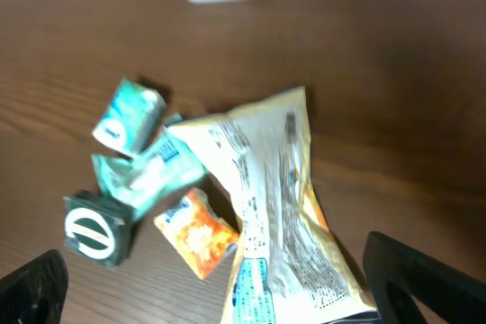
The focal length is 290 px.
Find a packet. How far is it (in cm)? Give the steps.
Pixel: (199, 233)
Opposite edges: (177, 205), (220, 259)
Size in pixels = sqrt((220 - 177)^2 + (259 - 205)^2) = 69 px
True size ≈ 6.2 cm
Depth = focal length * true size / size in pixels = 290 * 6.2 / 69 = 26.1 cm
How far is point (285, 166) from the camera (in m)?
0.238
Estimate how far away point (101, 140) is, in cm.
30.9
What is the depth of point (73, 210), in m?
0.280
